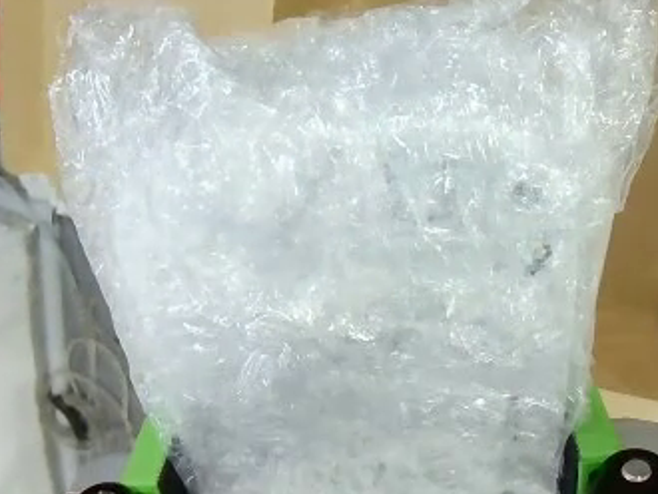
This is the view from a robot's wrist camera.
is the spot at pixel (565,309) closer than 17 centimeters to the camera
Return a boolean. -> true
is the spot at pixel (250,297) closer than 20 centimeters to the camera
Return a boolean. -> true
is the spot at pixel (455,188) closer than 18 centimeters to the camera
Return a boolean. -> true
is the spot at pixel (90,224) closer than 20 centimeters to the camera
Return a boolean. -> true
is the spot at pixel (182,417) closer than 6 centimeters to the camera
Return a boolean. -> false
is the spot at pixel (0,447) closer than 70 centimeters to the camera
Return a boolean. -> false
